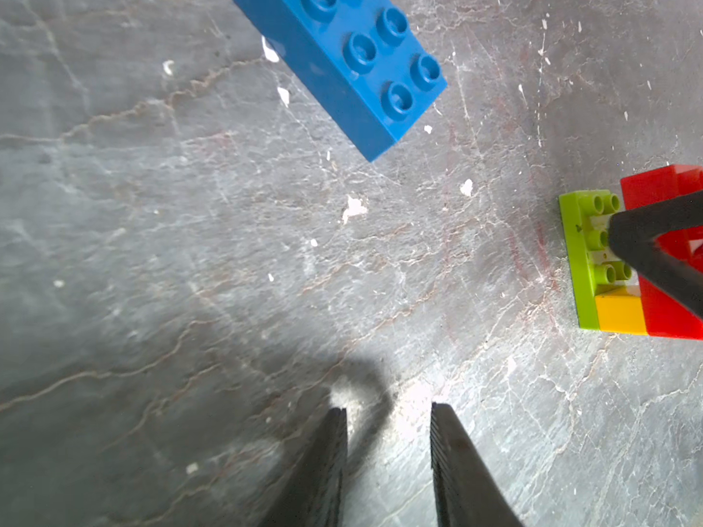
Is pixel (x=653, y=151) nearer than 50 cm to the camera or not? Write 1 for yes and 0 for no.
1
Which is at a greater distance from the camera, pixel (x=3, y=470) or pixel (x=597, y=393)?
pixel (x=597, y=393)
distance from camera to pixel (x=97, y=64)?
8 cm
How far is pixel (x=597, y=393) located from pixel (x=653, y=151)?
17 cm
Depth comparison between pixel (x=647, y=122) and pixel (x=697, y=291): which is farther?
pixel (x=647, y=122)
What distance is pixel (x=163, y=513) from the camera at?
8 cm
